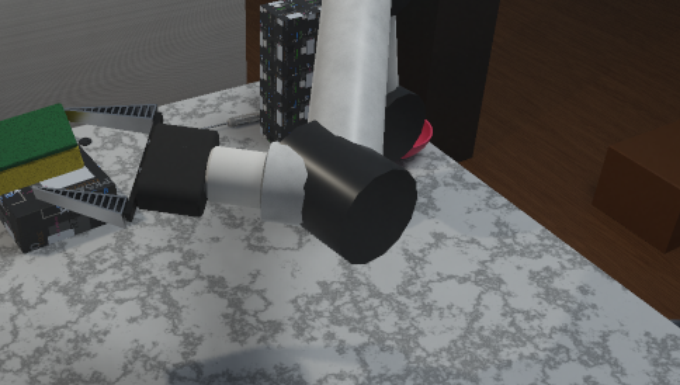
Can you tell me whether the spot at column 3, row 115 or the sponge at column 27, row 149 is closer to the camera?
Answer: The sponge at column 27, row 149.
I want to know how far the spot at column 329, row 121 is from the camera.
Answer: 79.0 centimetres.
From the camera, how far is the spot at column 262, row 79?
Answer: 126.9 centimetres.
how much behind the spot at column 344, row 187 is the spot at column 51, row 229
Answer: 33.7 centimetres.
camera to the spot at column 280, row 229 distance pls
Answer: 112.8 centimetres.
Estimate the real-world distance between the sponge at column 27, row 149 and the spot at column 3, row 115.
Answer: 91.7 centimetres.
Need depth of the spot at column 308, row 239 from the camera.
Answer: 111.4 centimetres.
